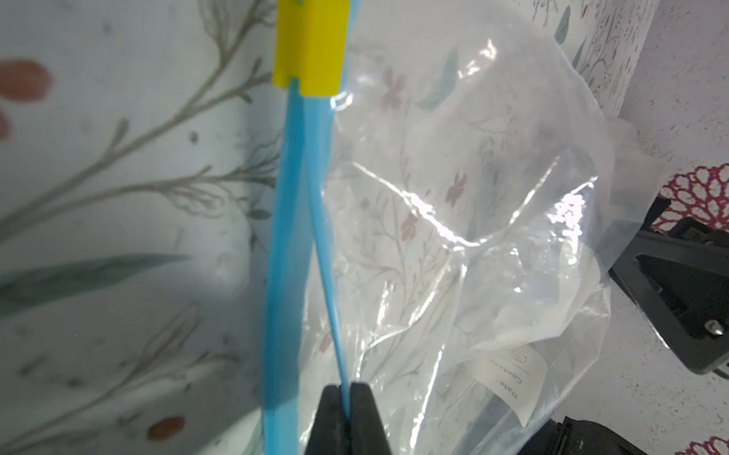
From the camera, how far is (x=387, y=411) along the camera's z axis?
16.8 centimetres

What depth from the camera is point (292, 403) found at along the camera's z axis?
10.3 cm

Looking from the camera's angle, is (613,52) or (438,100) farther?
(613,52)

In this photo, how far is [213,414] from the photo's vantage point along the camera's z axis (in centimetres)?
8.2

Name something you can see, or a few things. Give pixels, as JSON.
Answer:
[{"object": "yellow slider", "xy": [310, 41]}]

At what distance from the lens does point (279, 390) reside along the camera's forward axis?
0.316 ft

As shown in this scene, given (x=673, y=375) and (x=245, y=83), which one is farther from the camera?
(x=673, y=375)

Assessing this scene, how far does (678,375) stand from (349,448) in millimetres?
771

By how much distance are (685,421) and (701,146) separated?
0.432m

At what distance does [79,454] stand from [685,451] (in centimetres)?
87.8

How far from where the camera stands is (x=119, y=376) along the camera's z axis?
0.198 feet

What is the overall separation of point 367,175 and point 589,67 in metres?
0.278

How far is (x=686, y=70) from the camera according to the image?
0.523 meters

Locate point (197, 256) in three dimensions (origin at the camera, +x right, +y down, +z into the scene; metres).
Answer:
(-0.034, 0.005, 0.065)

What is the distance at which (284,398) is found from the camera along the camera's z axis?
0.099 m

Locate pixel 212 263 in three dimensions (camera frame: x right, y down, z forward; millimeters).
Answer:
(-32, 7, 68)

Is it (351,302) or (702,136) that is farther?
(702,136)

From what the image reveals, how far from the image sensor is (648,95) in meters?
0.554
